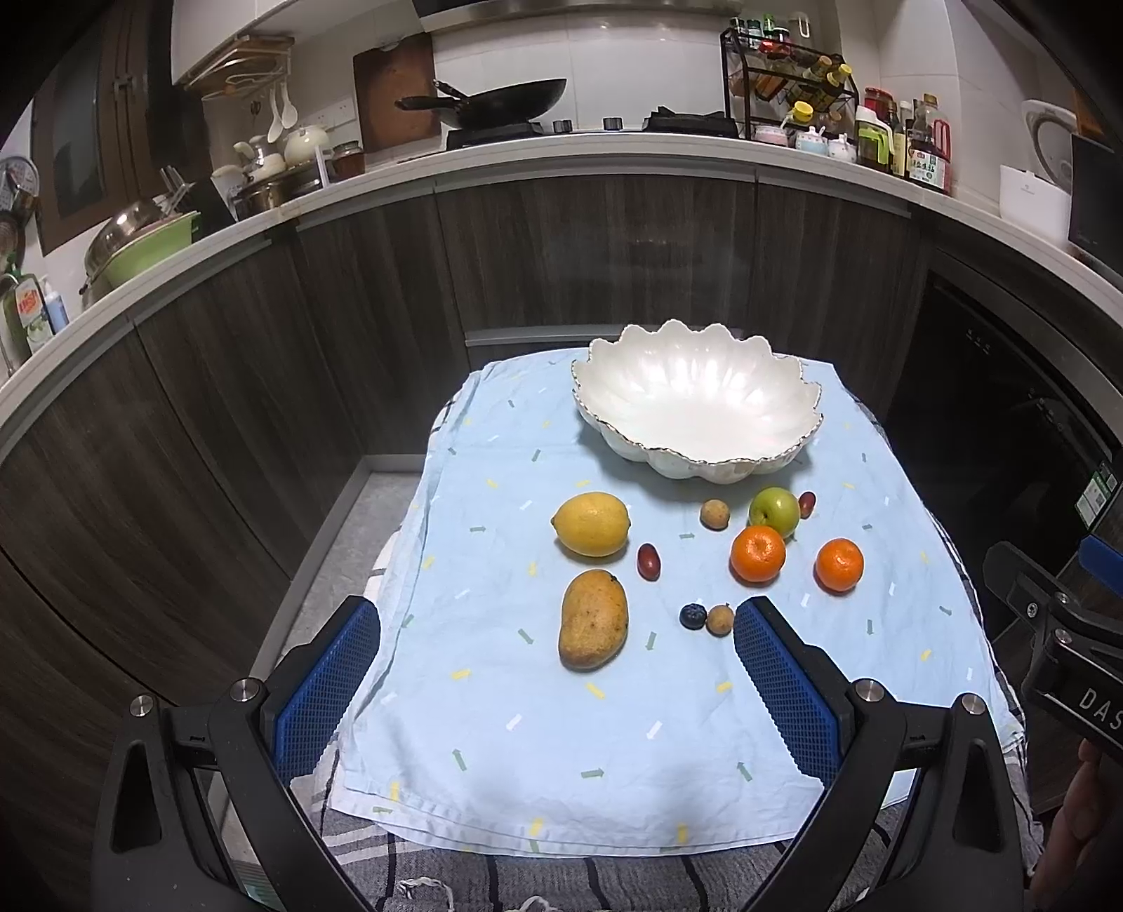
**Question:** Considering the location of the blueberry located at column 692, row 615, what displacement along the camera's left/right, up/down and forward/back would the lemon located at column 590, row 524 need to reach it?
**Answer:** 7.5cm to the right, 6.7cm down and 3.7cm back.

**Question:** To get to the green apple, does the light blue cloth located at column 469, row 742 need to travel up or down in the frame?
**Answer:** Up.

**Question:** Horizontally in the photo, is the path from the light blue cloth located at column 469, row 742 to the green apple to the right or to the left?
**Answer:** Right.

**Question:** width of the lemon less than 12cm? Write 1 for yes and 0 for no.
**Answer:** 1

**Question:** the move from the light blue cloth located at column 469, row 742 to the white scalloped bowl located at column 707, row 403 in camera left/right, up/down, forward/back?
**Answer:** 24.7cm to the right, 27.2cm up and 25.8cm forward.

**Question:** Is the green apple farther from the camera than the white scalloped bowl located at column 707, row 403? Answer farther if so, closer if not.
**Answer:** Closer.

